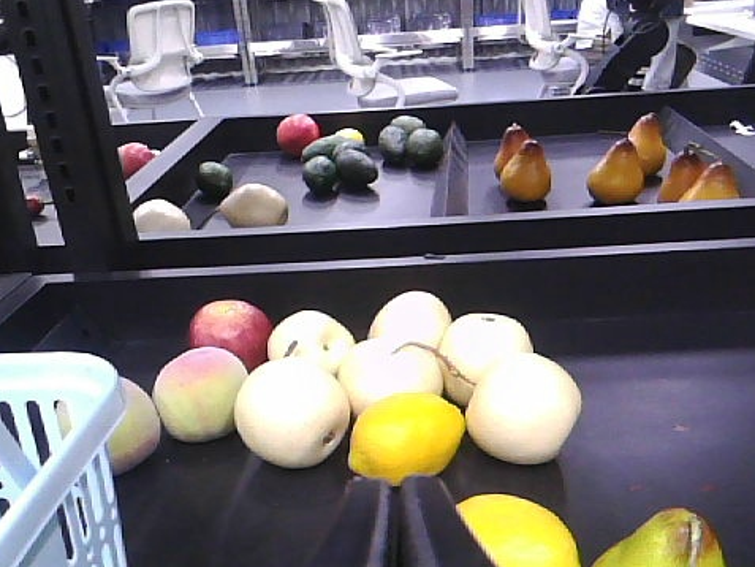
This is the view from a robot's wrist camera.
Which side of the gripper jaws is the lemon on in the image, right or left? Right
gripper goes 0.9 m forward, fingertips short of the lemon? Yes or no? No
